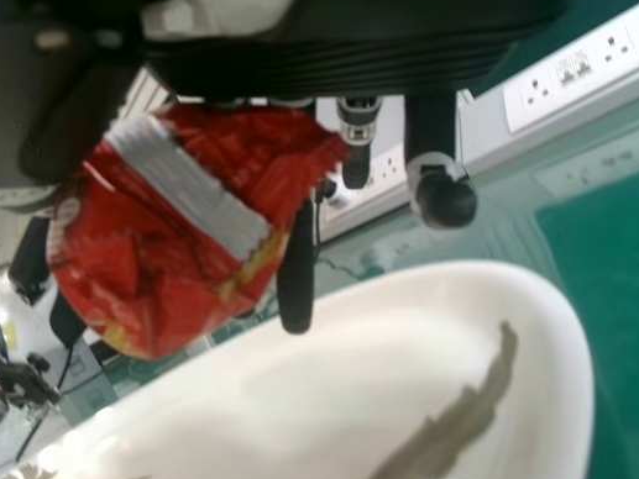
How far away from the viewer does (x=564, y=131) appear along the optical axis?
50.2 centimetres

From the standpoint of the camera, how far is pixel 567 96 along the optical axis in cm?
49.7

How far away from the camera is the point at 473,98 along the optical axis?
66.4 cm

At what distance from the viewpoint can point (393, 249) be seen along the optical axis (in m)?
0.587

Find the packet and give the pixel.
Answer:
(167, 241)

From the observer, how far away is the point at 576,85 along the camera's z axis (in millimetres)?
490

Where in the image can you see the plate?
[439, 330]

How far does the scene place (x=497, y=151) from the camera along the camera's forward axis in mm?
576

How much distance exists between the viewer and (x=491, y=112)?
61.2cm

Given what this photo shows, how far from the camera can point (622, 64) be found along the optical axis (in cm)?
43.8
